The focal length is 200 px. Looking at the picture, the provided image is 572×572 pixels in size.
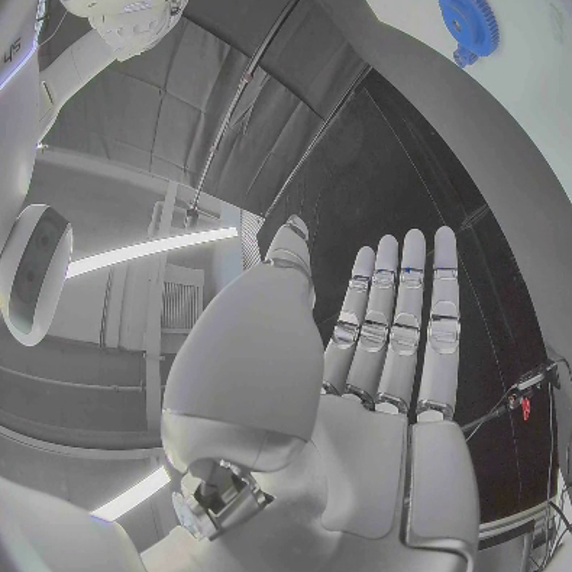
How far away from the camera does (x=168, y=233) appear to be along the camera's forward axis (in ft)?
6.602

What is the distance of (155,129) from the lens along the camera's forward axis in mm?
868

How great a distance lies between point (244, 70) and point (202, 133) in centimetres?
39.3

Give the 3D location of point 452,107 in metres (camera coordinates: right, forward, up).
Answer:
(0.267, 0.199, 0.234)

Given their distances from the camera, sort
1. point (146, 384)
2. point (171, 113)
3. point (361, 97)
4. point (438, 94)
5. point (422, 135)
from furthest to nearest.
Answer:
1. point (146, 384)
2. point (171, 113)
3. point (361, 97)
4. point (422, 135)
5. point (438, 94)

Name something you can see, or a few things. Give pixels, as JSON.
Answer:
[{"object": "gear", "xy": [461, 16]}]

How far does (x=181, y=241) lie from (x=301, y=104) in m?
1.147

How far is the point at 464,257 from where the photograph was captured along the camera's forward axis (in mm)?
457

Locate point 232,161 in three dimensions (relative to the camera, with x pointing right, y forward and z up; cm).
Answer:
(-34.4, 113.2, 61.9)

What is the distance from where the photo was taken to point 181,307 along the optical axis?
5.844 ft

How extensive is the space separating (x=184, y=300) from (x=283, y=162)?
4.543 ft

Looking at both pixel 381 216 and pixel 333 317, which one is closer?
pixel 381 216

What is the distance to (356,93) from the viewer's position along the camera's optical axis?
0.721 m

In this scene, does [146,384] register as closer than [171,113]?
No

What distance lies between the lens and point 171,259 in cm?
199.2

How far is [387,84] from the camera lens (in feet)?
1.955

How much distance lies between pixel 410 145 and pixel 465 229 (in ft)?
1.023

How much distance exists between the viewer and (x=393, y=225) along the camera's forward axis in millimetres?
628
